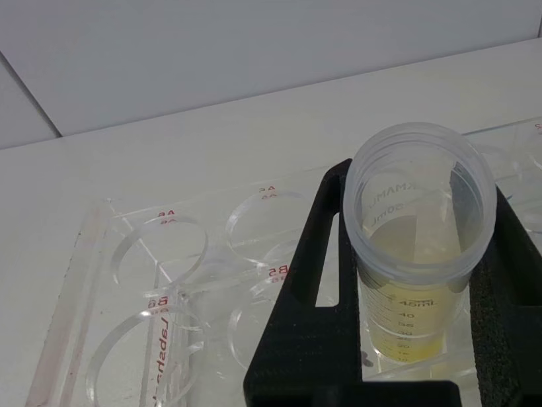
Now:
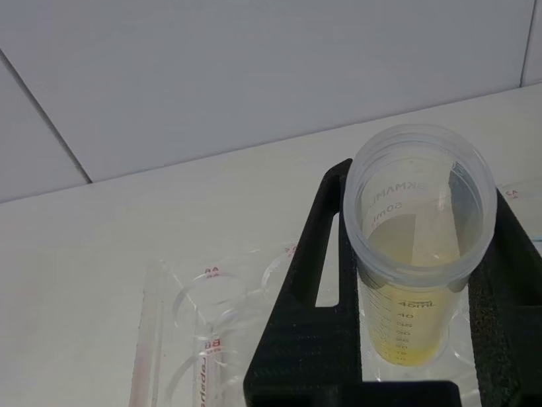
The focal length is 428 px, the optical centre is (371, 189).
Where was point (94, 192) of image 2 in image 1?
[64, 146]
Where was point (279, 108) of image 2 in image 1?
[270, 54]
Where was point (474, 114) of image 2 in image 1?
[489, 65]
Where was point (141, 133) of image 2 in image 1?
[114, 80]
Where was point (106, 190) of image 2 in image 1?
[78, 144]
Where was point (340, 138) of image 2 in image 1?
[338, 90]
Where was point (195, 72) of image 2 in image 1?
[173, 7]
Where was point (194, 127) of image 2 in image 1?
[174, 74]
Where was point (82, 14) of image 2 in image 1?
out of view
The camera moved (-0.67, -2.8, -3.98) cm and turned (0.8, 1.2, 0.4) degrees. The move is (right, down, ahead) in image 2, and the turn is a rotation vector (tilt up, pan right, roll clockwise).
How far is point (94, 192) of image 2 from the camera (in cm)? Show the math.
Match in image 1: (64, 146)
Lens distortion: small
Corrected for the turn = (64, 146) rotated by (-0.8, -1.2, -0.4) degrees = (50, 154)
Disparity in x = 50 - 94 = -44 px
Pixels from centre = 50 - 371 = -321 px
Depth = (focal length * move right - pixels from centre * move ahead) / disparity = (428 * (-0.67) - (-321) * (-3.98)) / (-44) = (-286.76 - 1277.58) / (-44) = -1564.34 / (-44) = 35.6 cm
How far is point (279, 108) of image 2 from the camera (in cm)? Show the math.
Match in image 1: (270, 54)
Lens distortion: small
Corrected for the turn = (270, 54) rotated by (-0.8, -1.2, -0.4) degrees = (260, 61)
Disparity in y = 61 - 108 = -47 px
Pixels from centre = 61 - 189 = -128 px
Depth = (focal length * move down - pixels from centre * move ahead) / disparity = (428 * (-2.8) - (-128) * (-3.98)) / (-47) = (-1198.4 - 509.44) / (-47) = -1707.84 / (-47) = 36.3 cm
